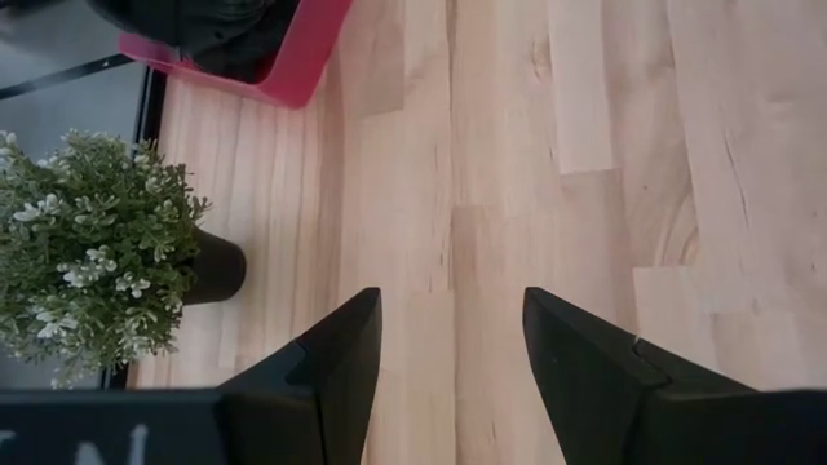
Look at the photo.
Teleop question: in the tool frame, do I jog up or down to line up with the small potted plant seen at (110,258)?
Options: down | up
down

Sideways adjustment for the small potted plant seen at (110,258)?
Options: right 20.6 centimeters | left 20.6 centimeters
left 20.6 centimeters

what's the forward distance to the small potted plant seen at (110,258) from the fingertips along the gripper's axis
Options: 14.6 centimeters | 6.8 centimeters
14.6 centimeters

